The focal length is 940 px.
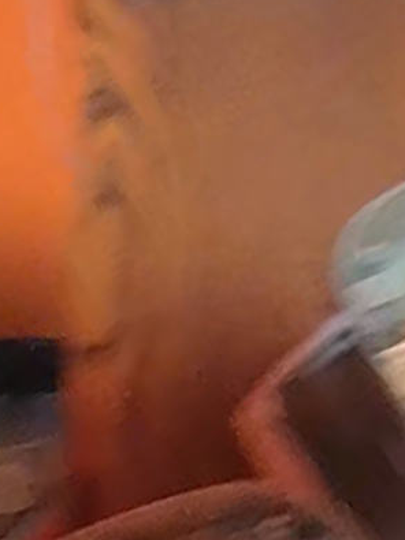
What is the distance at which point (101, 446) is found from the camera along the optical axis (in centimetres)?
33.9

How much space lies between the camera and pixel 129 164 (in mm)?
388

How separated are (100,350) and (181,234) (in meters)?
0.061

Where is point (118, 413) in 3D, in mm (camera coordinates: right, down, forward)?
(-29, 50, 338)

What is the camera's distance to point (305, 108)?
1.346 feet

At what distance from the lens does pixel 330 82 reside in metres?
0.420

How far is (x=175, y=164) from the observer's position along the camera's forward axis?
394mm

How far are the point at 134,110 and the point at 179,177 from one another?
0.041 meters

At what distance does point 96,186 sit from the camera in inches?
14.96

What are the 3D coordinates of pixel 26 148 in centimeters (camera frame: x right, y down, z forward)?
(-17.5, -12.2, 94.1)

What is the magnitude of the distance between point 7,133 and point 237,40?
0.526 m

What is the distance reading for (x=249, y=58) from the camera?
42.5 cm

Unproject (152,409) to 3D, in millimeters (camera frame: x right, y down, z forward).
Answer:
(-17, 49, 340)

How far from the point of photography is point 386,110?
1.350ft

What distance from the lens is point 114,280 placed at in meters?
0.358

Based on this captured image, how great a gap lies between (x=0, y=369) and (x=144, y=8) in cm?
74.1
